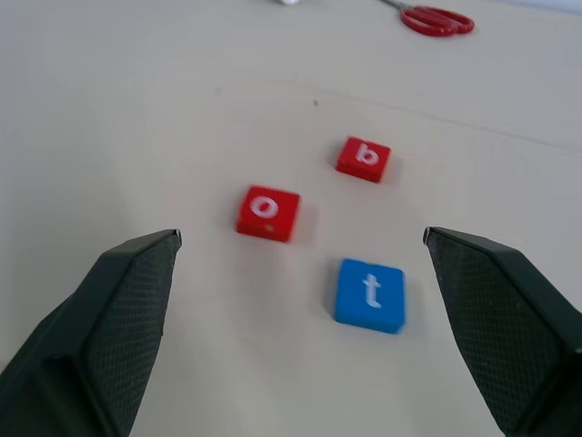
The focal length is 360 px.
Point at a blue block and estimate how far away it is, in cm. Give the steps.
Location: (370, 302)
Edges: (337, 289), (404, 303)
Size in the image = √((404 - 337)² + (303 - 289)²) = 68 px
Real size ≈ 3.3 cm
Depth = focal length × real size / size in the image = 360 × 3.3 / 68 = 17.5 cm
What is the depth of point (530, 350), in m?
0.06
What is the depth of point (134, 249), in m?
0.08
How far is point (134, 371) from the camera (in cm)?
7.2
